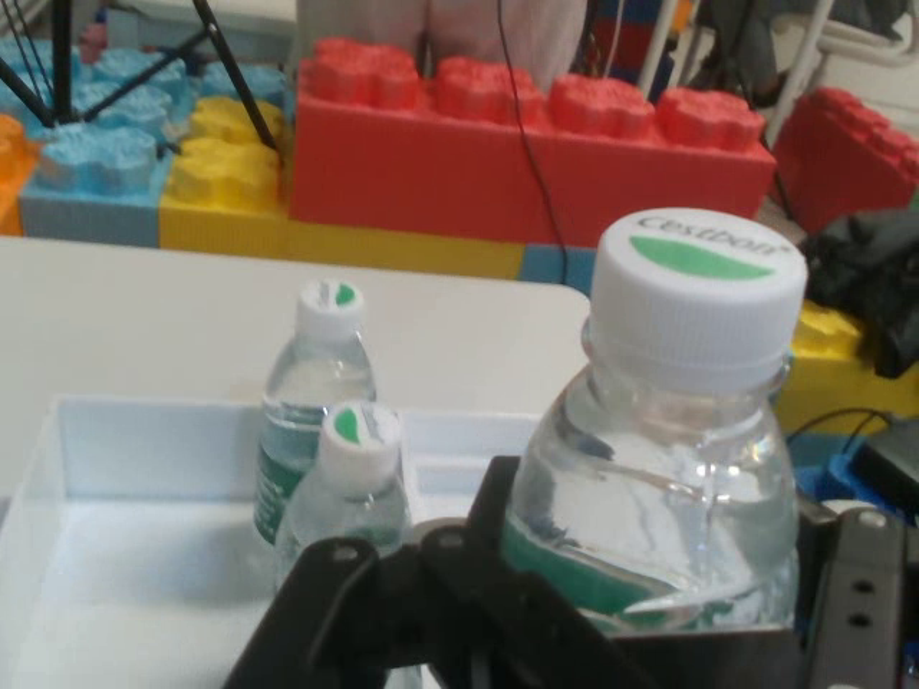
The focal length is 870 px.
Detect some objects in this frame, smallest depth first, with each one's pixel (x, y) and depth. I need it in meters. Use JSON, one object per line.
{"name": "white plastic tray", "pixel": [129, 559], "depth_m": 0.497}
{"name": "blue toy block", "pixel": [89, 183], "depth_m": 1.012}
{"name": "red toy block", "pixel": [379, 145], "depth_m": 1.014}
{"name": "yellow toy block", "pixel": [17, 157], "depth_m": 1.035}
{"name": "yellow toy block", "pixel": [185, 227], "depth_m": 1.036}
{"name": "black tripod", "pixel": [62, 111], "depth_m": 1.069}
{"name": "blue toy block", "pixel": [540, 263], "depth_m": 1.141}
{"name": "yellow toy block", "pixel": [223, 118], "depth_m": 1.172}
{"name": "blue toy block", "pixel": [115, 66], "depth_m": 1.251}
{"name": "blue toy block", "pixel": [266, 83], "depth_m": 1.309}
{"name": "black bag", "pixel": [865, 266], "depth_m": 1.320}
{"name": "yellow toy block", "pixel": [832, 369], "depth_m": 1.328}
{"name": "red toy block", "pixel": [837, 157], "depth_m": 2.409}

